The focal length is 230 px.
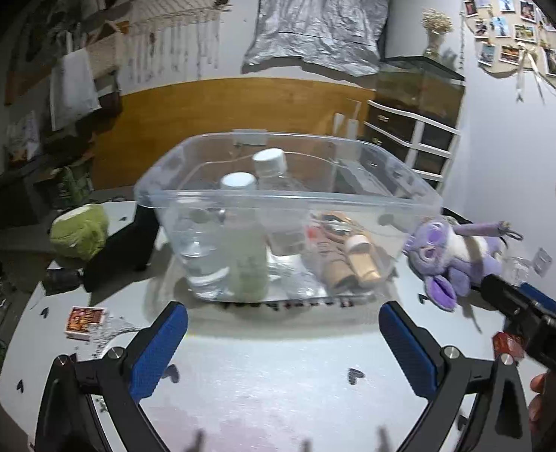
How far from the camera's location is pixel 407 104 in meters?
0.559

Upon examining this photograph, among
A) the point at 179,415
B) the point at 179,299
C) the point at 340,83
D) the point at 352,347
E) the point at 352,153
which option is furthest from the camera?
the point at 340,83

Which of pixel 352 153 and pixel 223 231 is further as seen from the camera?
pixel 352 153

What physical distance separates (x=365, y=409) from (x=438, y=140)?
0.741 m

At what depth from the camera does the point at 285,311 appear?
13.44 inches

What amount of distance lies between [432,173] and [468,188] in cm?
14.1

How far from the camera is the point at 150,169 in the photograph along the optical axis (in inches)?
10.31

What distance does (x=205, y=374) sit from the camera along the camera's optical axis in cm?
24.6

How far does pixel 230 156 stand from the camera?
1.413 feet

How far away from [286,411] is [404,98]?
0.824m

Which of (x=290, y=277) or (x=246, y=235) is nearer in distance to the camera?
(x=246, y=235)

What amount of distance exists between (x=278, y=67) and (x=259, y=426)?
1200 millimetres

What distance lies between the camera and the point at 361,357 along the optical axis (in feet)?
0.897

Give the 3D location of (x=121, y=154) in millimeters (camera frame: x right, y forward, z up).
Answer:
(-885, 1036, 415)

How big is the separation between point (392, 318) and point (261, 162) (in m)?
0.180

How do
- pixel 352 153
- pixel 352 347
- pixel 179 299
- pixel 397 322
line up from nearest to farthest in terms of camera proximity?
pixel 397 322 < pixel 352 347 < pixel 179 299 < pixel 352 153

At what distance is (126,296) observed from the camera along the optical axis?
13.04 inches

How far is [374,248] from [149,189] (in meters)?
0.288

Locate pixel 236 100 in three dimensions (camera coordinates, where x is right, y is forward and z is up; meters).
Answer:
(-0.198, 0.966, 0.601)

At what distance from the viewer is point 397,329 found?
8.4cm

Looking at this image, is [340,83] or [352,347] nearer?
[352,347]

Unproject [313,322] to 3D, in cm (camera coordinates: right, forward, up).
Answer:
(5.4, 32.6, -14.7)

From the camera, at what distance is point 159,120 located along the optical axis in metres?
0.974
